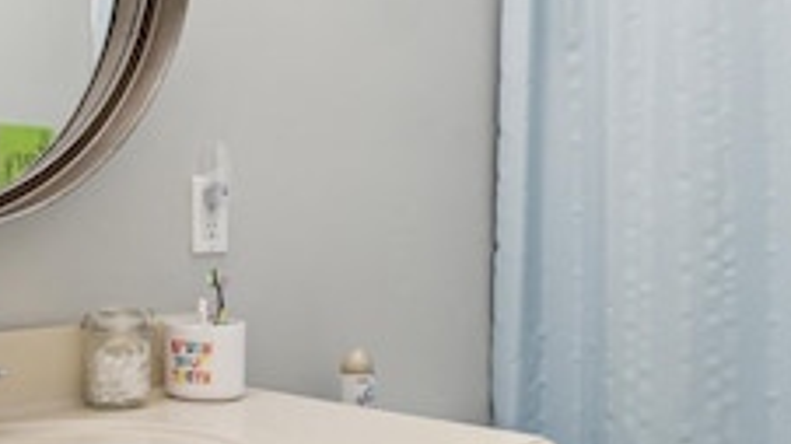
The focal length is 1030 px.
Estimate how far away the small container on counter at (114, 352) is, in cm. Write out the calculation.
Edges: (118, 307), (118, 409)
Real size ≈ 11.9 cm
Size in the image = 409 - 307 = 102 px
Depth = focal length · real size / size in the image = 1030 · 11.9 / 102 = 120.2 cm
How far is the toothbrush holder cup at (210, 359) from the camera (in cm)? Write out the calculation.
Edges: (203, 318), (203, 402)
Real size ≈ 10.1 cm
Size in the image = 402 - 318 = 84 px
Depth = focal length · real size / size in the image = 1030 · 10.1 / 84 = 123.8 cm
